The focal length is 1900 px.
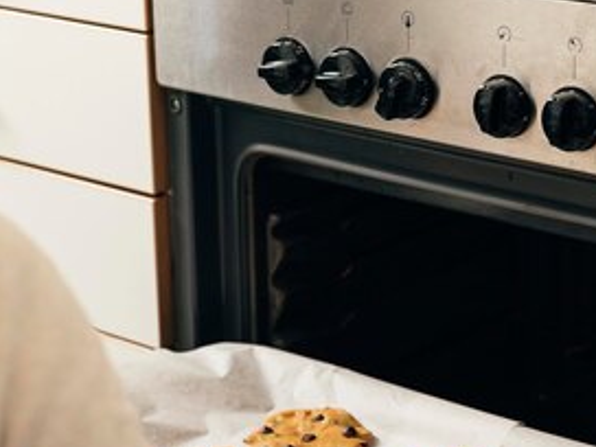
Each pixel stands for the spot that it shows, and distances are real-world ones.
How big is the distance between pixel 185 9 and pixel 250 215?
0.21 metres

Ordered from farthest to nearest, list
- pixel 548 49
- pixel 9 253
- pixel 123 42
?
pixel 123 42 → pixel 548 49 → pixel 9 253

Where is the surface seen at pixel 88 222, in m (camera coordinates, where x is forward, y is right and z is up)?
(1.88, -0.21, 0.00)

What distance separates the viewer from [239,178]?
5.87 feet

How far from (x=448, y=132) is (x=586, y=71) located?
0.49 ft

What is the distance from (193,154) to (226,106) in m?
0.06

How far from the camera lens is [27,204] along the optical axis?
1.93 metres

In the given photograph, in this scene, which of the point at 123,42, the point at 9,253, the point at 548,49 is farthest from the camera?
the point at 123,42

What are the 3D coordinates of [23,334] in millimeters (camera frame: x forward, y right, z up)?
(732, -107, -43)

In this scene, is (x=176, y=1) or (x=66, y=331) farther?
(x=176, y=1)

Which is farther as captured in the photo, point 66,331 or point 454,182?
point 454,182

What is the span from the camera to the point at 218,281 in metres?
1.84

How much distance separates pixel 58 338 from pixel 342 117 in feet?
2.99

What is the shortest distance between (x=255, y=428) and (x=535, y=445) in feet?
0.82

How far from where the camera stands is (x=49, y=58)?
6.07ft

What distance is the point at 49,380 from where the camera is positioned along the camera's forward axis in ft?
2.42

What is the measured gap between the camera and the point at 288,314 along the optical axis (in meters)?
1.84

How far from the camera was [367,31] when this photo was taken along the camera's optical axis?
1.59 metres

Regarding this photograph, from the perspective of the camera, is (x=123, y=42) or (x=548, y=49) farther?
(x=123, y=42)

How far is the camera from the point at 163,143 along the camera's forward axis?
1804 millimetres

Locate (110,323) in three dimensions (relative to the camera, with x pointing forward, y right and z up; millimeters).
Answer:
(1913, -189, -101)

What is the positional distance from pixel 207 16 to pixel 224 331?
327mm

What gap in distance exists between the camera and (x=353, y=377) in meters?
1.72
